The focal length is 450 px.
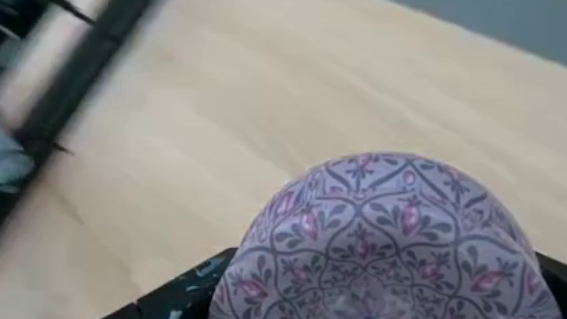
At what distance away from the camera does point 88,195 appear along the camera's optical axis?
53.5cm

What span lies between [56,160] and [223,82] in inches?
14.84

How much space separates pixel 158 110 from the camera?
0.313 metres

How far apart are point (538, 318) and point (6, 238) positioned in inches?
25.14

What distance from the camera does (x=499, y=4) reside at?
1.250 metres

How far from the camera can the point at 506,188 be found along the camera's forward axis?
19.5cm

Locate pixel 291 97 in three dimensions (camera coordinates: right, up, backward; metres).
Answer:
(0.005, 0.036, -0.267)

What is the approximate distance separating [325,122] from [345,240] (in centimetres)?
18.6

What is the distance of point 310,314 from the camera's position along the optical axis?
0.237 feet

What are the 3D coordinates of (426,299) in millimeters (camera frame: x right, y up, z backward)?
(23, -22, -68)

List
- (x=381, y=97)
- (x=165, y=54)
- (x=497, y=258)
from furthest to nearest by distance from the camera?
1. (x=165, y=54)
2. (x=381, y=97)
3. (x=497, y=258)

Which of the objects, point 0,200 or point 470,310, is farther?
point 0,200

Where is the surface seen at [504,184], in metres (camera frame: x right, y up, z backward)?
(0.103, -0.011, -0.196)

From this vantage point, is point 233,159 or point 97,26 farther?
point 97,26

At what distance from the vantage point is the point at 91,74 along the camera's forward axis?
58.2 cm

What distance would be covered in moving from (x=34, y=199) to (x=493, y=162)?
55.1cm

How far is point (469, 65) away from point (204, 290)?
0.195 m

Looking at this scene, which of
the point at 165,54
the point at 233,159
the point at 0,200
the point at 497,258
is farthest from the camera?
the point at 0,200

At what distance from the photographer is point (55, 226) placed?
54.2 cm

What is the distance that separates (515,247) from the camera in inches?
2.63

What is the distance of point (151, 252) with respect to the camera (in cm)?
46.7

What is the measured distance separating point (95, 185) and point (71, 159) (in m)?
0.059

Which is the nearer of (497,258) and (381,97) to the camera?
(497,258)
